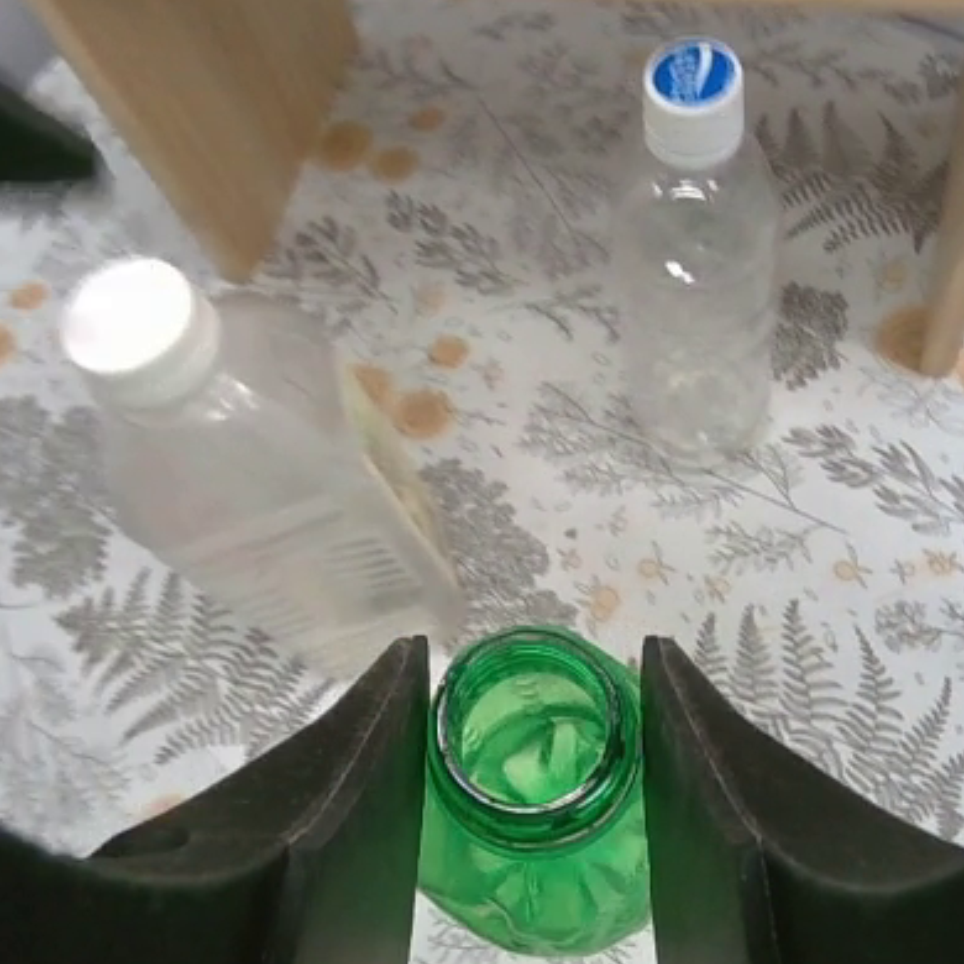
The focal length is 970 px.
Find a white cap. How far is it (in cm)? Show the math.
Location: (690, 75)
Edge pixels: (694, 38), (694, 166)
Apparent span = 166 - 38 = 128 px
True span ~ 3.7 cm
Distance from the camera = focal length * true span / apparent span = 970 * 3.7 / 128 = 28.0 cm
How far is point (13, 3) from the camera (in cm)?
66.6
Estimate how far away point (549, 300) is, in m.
0.52
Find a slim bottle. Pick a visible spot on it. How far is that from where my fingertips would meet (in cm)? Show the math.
Where the fingertips would meet: at (538, 662), depth ~ 14.9 cm
Slim bottle: at (698, 216), depth ~ 31.8 cm
Ahead = object depth - fingertip depth = 31.8 - 14.9 = 16.9 cm
Right of the fingertips ~ 5.1 cm
Down from the fingertips ~ -12.4 cm
Straight-line distance = sqrt(ahead**2 + right**2 + down**2) = sqrt(16.9**2 + 5.1**2 + (-12.4)**2) = 21.6 cm
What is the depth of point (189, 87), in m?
0.48
